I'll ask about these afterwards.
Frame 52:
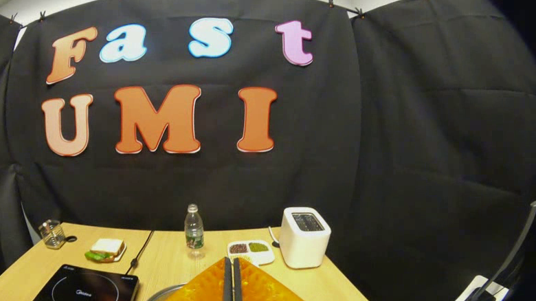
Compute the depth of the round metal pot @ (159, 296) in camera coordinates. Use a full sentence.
In camera coordinates, the round metal pot @ (159, 296) has a depth of 37.4 centimetres.
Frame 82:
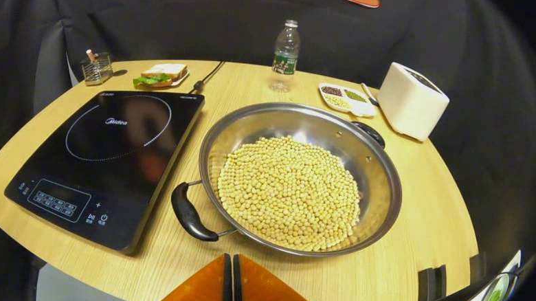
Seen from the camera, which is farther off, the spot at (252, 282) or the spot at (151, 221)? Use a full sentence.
In terms of distance to the camera, between the spot at (252, 282) and the spot at (151, 221) the larger belongs to the spot at (151, 221).
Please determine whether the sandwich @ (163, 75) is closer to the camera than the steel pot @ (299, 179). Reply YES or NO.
NO.
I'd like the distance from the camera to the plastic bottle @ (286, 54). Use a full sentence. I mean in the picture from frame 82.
In camera coordinates, the plastic bottle @ (286, 54) has a depth of 50.0 centimetres.
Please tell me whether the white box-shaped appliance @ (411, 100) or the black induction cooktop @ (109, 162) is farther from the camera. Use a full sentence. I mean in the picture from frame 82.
Of the white box-shaped appliance @ (411, 100) and the black induction cooktop @ (109, 162), the one with the larger depth is the white box-shaped appliance.
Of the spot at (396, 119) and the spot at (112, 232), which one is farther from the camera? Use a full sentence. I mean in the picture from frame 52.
As for the spot at (112, 232) and the spot at (396, 119), the farther away is the spot at (396, 119).
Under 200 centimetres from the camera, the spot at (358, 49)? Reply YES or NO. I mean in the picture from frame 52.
YES.
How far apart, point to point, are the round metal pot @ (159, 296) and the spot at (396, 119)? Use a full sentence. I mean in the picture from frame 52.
The direct distance between the round metal pot @ (159, 296) and the spot at (396, 119) works out to 108.3 centimetres.
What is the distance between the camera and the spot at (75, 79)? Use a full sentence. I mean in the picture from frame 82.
The picture puts the spot at (75, 79) at a depth of 70.0 centimetres.
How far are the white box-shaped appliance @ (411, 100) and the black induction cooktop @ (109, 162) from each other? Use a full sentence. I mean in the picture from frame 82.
The actual distance between the white box-shaped appliance @ (411, 100) and the black induction cooktop @ (109, 162) is close to 61.9 centimetres.
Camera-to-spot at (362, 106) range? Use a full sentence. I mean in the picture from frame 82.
The spot at (362, 106) is at a depth of 56.2 centimetres.
